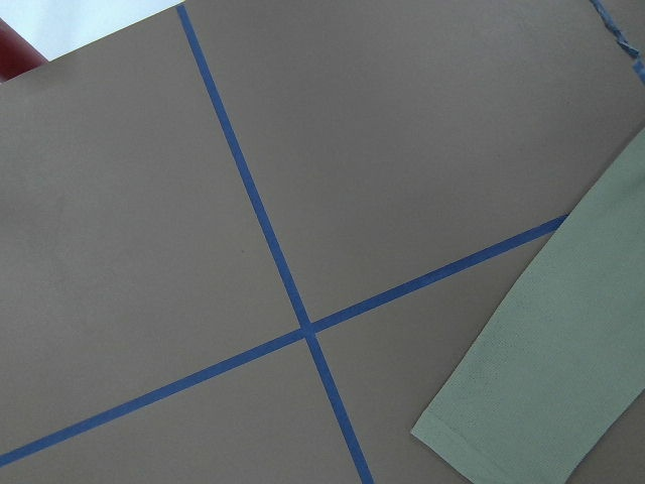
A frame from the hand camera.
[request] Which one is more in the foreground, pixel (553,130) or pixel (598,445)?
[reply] Pixel (598,445).
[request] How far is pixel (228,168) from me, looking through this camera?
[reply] About 485 mm.
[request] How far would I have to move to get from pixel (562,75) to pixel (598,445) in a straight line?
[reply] About 347 mm.
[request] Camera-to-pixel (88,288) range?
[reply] About 472 mm.
